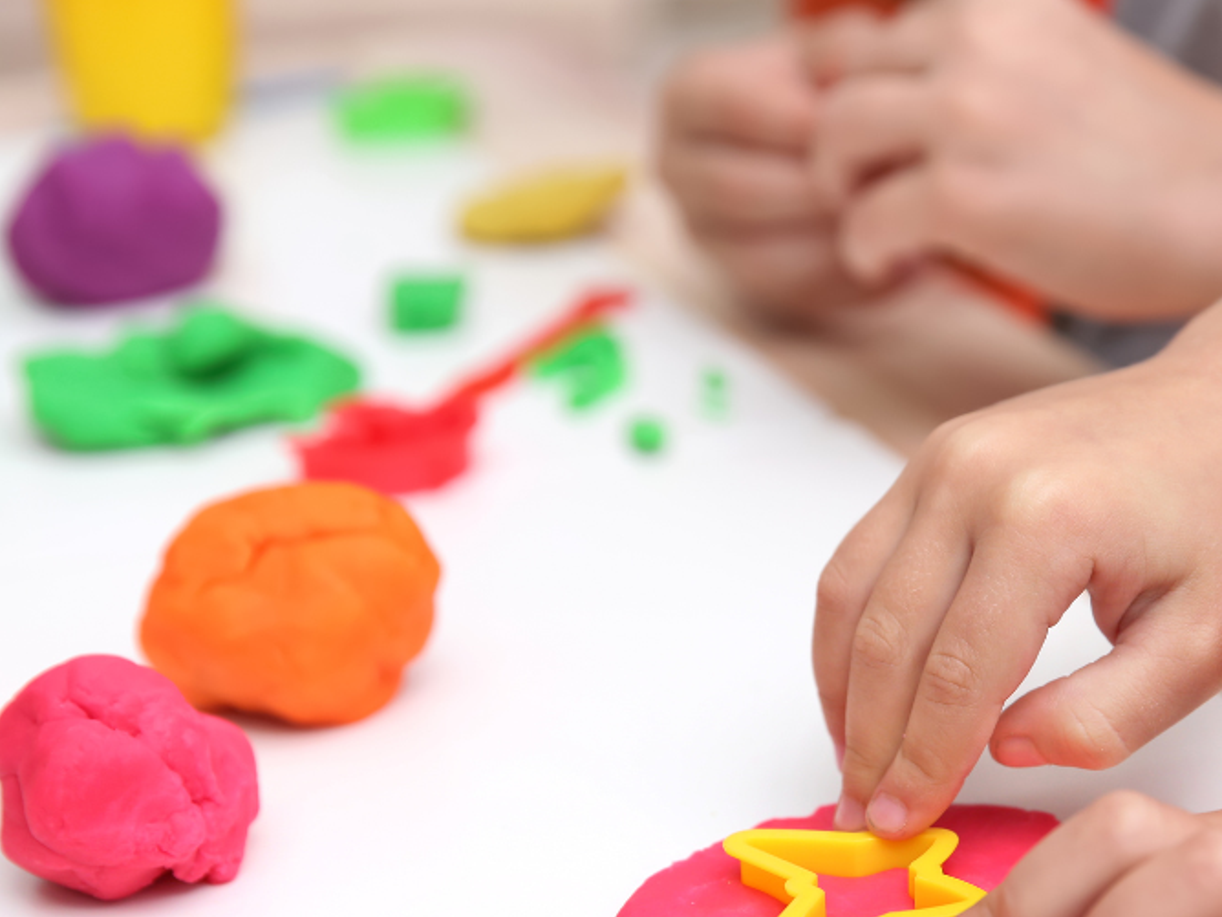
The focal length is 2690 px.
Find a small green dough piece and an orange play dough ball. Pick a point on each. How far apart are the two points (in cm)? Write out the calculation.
Small green dough piece: at (178, 398), depth ≈ 61.2 cm
Orange play dough ball: at (293, 604), depth ≈ 46.2 cm
Difference across the image ≈ 7.4 cm
Depth difference = 61.2 - 46.2 = 15.0 cm
Straight-line distance = sqrt(difference across the image^2 + depth difference^2) = sqrt(7.4^2 + 15.0^2) = 16.7 cm
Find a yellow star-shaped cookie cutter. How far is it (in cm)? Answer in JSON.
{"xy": [844, 861], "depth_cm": 42.6}
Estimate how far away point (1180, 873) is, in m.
0.37
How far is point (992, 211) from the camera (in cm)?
59.6
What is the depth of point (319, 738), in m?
0.47
